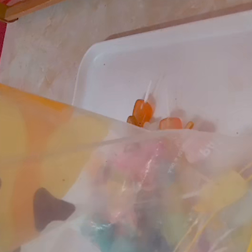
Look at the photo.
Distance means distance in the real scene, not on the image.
The distance of the spot at column 195, row 33 from the spot at column 154, row 115 is about 7 cm.
The distance between the lens and the spot at column 69, row 55 is 44 cm.
Relative to the camera, the spot at column 240, row 67 sits at a depth of 22 cm.
The camera sees the spot at column 179, row 125 at a depth of 25 cm.
Looking through the camera, the spot at column 154, row 115 is about 28 cm away.
